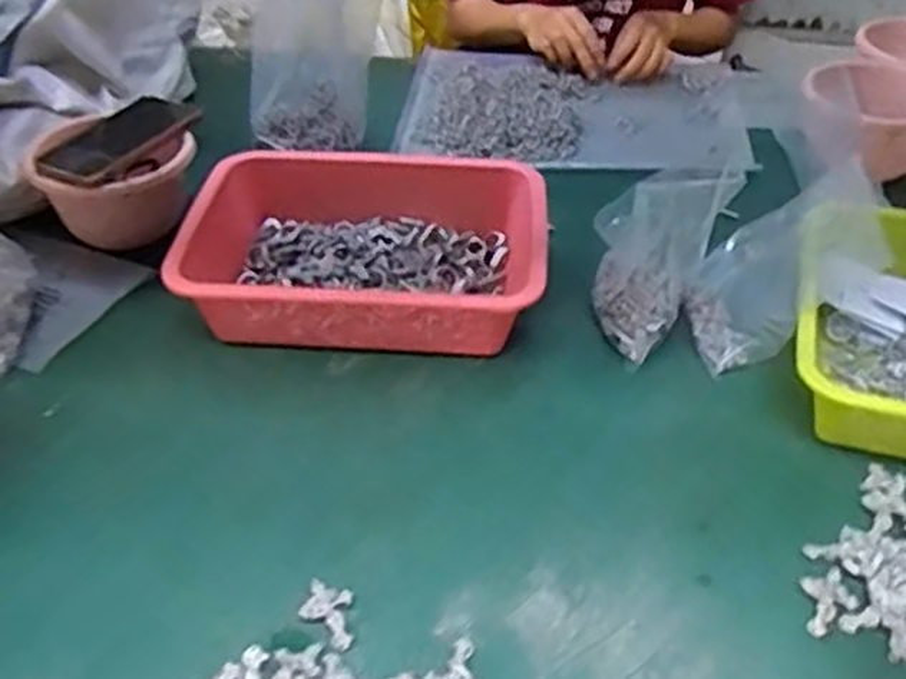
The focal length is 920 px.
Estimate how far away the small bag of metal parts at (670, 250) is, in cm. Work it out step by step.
Edge pixels: (724, 170), (629, 360)
True size ≈ 17.5 cm
Apparent size = √((724 − 629)² + (360 − 170)²) = 212 px
Depth = focal length × true size ÷ apparent size = 920 × 17.5 ÷ 212 = 75.9 cm
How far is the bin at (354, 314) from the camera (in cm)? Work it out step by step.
Edge pixels: (167, 249), (547, 269)
True size ≈ 33.5 cm
Apparent size = √((547 − 167)² + (269 − 249)²) = 381 px
Depth = focal length × true size ÷ apparent size = 920 × 33.5 ÷ 381 = 80.9 cm
